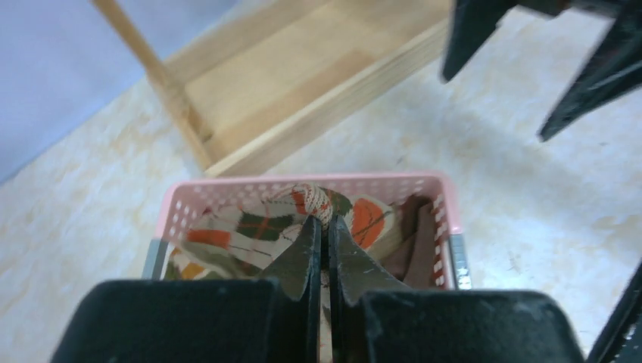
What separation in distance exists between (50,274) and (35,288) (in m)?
0.021

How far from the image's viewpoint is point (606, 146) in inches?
15.53

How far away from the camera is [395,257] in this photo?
0.326 metres

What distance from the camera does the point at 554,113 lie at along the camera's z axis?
204 mm

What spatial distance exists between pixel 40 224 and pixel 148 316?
0.565 meters

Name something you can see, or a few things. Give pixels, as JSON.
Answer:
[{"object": "brown-orange argyle sock", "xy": [258, 228]}]

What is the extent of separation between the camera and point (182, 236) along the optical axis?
351 millimetres

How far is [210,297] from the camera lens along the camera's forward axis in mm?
34

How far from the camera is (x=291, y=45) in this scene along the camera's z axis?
533 millimetres

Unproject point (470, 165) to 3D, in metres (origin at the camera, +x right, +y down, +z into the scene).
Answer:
(0.180, -0.019, 0.406)

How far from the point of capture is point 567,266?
0.341 meters

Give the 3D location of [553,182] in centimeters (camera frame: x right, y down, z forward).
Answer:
(26.9, 0.1, 38.2)

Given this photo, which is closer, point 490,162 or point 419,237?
point 419,237

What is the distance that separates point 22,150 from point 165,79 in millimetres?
327

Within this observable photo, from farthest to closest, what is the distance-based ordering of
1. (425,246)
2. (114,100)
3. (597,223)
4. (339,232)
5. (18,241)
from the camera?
(114,100) > (18,241) > (597,223) > (425,246) > (339,232)

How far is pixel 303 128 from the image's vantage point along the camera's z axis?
0.421 meters

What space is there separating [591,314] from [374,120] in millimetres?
321
